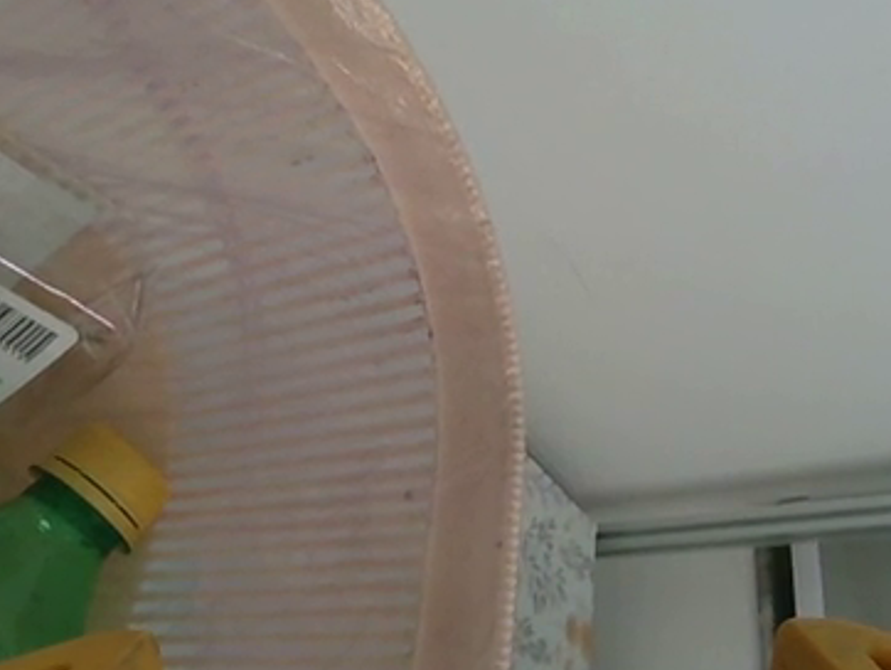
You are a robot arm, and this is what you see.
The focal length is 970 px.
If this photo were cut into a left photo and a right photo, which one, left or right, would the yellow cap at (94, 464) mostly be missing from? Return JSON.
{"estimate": "right"}
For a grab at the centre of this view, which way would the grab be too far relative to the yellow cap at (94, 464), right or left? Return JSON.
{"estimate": "right"}
